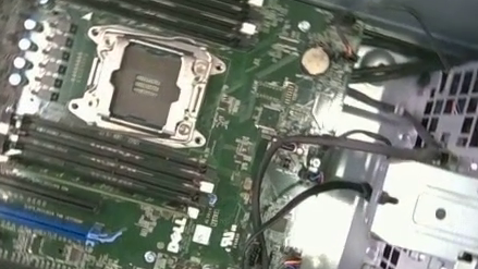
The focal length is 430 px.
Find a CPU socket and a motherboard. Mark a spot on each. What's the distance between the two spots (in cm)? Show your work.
CPU socket: at (147, 82), depth ≈ 31.3 cm
Motherboard: at (113, 97), depth ≈ 31.2 cm
Offset across the image ≈ 2.7 cm
Depth offset = 31.3 − 31.2 = 0.1 cm
Total distance = √(offset across the image² + depth offset²) = √(2.7² + 0.1²) = 2.7 cm
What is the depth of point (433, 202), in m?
0.237
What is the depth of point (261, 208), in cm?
31.7
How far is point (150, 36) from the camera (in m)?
0.309
